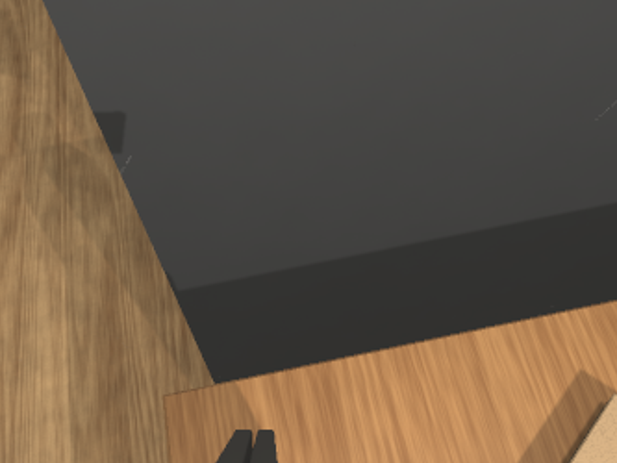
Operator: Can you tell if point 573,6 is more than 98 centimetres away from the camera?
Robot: no
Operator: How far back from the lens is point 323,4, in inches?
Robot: around 15.3 inches
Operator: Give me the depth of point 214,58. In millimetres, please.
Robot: around 403 millimetres
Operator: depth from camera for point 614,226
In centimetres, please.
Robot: around 64.3 centimetres
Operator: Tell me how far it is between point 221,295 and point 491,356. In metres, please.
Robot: around 0.274 metres
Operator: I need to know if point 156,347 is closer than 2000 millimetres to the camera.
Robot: yes
